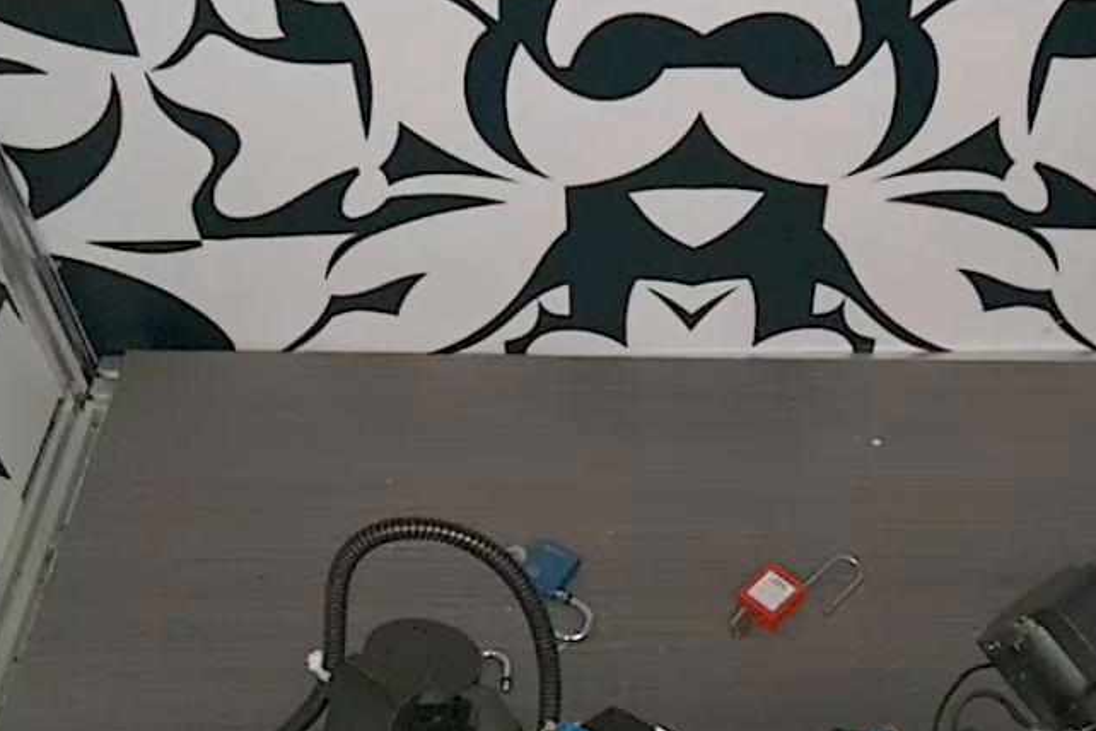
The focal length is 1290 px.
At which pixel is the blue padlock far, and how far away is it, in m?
(548, 567), 1.078 m
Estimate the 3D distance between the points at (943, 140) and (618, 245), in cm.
29.9
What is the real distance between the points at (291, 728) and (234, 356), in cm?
74.5
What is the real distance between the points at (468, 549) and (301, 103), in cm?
67.3
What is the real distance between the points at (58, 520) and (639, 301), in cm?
56.4
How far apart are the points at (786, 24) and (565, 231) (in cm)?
27.4
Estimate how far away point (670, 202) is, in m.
1.161
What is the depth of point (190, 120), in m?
1.098
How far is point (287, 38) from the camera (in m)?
1.033
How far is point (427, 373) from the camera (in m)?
1.270
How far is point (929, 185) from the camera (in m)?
1.139
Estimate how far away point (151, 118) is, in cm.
108.5
